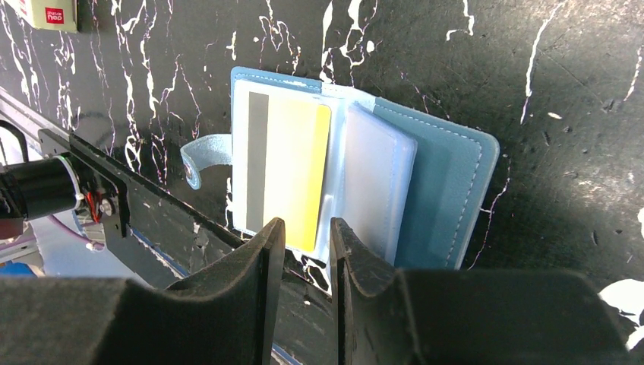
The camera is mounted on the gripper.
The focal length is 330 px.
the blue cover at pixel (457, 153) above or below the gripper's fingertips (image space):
above
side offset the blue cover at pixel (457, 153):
right 6.5 cm
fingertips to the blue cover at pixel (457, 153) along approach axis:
1.5 cm
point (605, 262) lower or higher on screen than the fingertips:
lower
